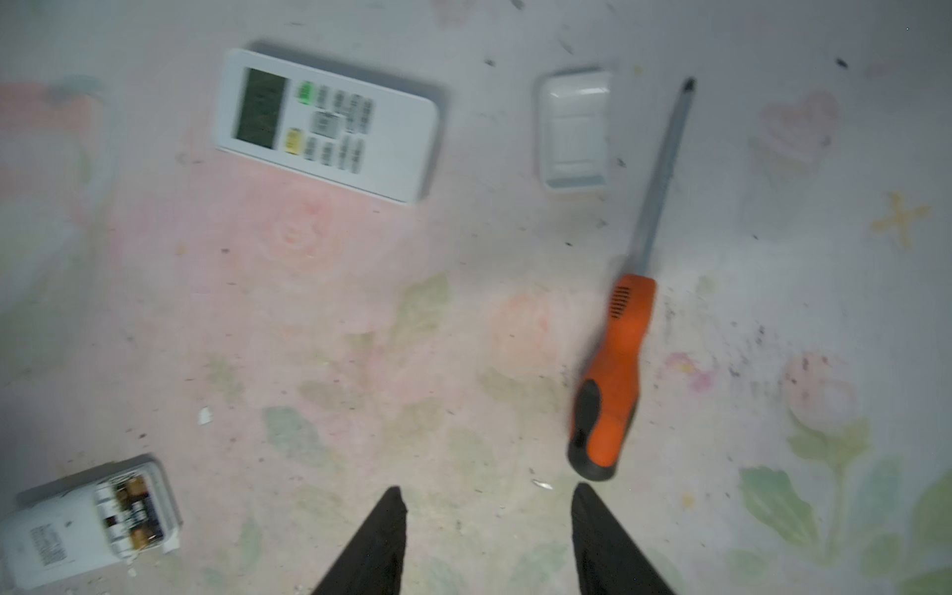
Between the cover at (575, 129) and the screwdriver, the closer to the fingers is the screwdriver.
